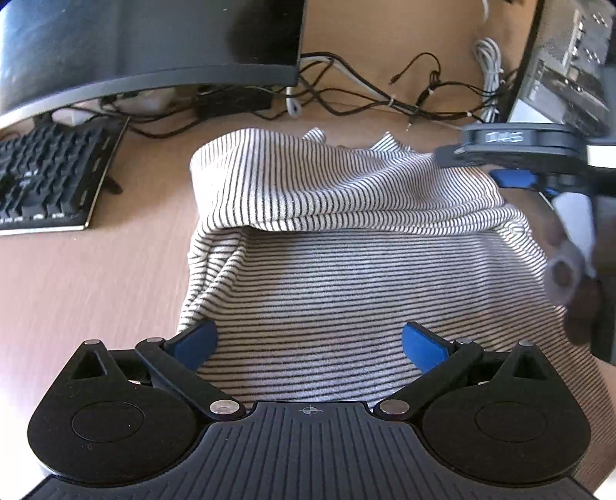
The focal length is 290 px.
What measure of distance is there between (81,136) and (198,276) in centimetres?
22.0

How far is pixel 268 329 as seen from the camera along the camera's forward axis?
145 mm

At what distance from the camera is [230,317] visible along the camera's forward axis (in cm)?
14.5

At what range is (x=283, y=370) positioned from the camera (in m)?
0.131

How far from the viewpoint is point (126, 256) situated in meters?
0.182

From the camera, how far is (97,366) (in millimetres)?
69

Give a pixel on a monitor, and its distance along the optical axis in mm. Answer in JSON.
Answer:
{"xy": [146, 42], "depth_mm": 158}

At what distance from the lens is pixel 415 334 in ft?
0.384

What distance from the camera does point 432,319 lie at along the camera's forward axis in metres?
0.159

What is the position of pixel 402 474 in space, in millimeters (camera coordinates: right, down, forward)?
(17, 41, 39)

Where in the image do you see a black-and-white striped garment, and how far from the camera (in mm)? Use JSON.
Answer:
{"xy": [339, 246], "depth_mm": 190}

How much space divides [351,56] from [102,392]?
46.1cm

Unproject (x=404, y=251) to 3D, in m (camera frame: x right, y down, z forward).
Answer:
(0.068, -0.002, 0.194)

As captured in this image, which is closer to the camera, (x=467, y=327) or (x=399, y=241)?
(x=467, y=327)

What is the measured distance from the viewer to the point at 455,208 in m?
0.210

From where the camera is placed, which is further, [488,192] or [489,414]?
[488,192]

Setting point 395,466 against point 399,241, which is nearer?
point 395,466

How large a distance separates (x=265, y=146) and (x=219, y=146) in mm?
39

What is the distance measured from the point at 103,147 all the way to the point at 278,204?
0.196m

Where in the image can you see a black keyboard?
(46, 177)
